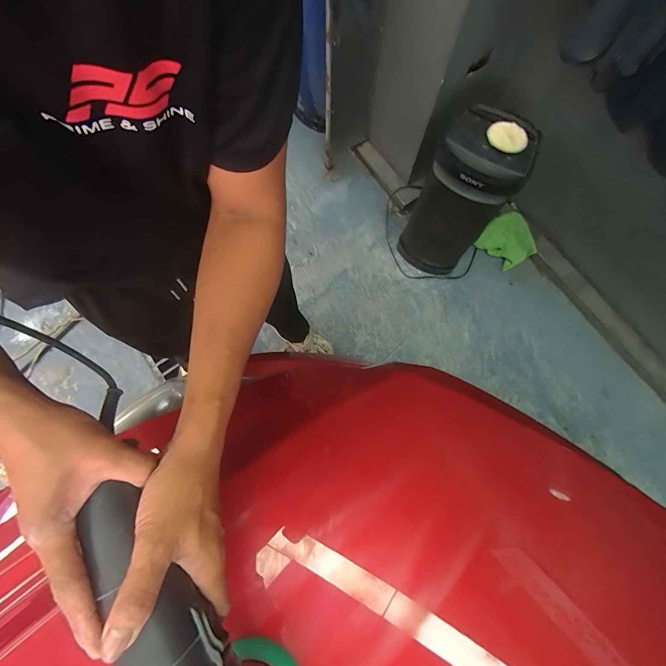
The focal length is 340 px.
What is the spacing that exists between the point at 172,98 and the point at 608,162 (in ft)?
3.898

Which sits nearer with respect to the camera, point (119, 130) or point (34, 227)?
point (119, 130)

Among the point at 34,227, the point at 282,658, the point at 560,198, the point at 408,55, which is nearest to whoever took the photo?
the point at 34,227

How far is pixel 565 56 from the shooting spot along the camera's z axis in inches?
33.85

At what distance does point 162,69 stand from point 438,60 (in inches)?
47.87

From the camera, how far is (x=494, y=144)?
1031 mm

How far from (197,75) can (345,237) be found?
1.494 m

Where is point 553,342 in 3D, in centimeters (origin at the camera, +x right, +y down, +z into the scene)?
(97.7, 4.1, 150.5)

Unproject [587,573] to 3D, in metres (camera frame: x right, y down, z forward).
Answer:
(0.536, 0.507, 0.715)

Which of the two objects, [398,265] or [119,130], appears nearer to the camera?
[119,130]

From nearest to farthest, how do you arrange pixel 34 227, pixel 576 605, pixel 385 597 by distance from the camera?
pixel 34 227 < pixel 576 605 < pixel 385 597

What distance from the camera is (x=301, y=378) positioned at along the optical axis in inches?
30.19

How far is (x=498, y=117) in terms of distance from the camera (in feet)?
3.496

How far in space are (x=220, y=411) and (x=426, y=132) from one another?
55.19 inches

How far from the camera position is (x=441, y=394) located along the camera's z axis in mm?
758

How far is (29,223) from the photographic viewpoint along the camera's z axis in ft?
0.841

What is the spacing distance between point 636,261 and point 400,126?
1.034 metres

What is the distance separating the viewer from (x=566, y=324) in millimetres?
1502

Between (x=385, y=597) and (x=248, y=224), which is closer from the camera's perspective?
(x=248, y=224)

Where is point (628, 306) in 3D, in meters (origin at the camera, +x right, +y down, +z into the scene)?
(1.207, -0.107, 1.383)

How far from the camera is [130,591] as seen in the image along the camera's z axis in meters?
0.219

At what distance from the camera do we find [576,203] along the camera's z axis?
4.392 feet

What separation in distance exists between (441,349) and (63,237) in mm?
1448
